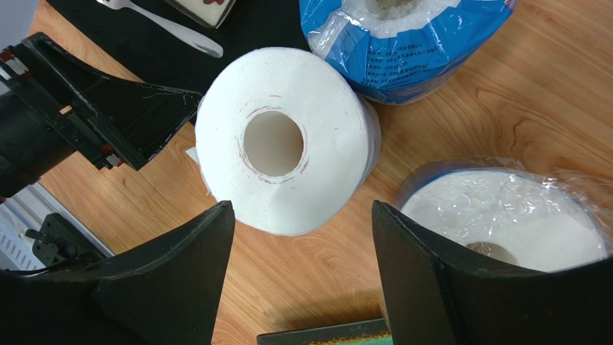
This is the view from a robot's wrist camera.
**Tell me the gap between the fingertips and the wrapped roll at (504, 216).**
approx. 0.11 meters

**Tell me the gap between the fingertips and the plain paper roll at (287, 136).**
approx. 0.06 meters

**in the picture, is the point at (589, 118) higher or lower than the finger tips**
higher

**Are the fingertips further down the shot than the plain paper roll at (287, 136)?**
yes

